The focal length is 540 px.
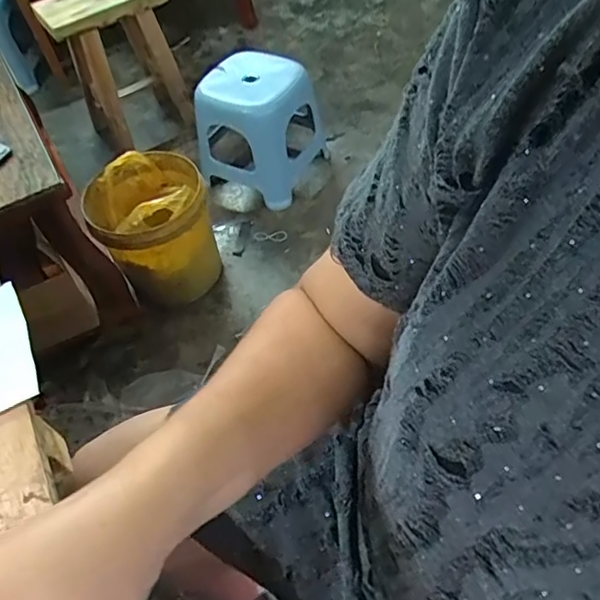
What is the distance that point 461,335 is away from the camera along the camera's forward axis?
23.5 centimetres

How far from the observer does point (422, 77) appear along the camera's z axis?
0.866 feet

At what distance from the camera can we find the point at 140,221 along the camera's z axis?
1114 mm

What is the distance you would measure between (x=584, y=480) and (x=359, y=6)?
2.397 m

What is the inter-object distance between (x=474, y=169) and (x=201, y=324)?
1.116 meters

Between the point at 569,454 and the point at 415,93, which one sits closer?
the point at 569,454

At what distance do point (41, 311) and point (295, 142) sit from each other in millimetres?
798

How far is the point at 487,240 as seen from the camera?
219 millimetres

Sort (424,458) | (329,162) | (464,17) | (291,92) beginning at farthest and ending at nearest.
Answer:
(329,162) → (291,92) → (424,458) → (464,17)

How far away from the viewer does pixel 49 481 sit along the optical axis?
0.384m

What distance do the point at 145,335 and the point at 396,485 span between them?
1063 mm

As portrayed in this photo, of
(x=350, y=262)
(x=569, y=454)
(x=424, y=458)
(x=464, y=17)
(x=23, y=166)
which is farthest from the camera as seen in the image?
(x=23, y=166)

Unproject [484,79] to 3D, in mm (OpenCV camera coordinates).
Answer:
(75, -90, 219)

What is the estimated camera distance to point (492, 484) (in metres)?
0.237

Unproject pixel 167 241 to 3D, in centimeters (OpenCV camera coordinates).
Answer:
(-28.1, -12.4, 114.0)

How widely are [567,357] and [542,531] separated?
77 millimetres

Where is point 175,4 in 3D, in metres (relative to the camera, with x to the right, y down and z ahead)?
(-0.477, -1.132, 2.055)

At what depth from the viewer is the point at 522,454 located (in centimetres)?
22.1

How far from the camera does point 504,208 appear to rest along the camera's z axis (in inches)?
8.32

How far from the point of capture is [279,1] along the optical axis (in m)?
2.185

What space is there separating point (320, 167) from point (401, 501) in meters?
1.381

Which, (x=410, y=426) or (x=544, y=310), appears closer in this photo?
(x=544, y=310)

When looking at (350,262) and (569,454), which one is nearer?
(569,454)
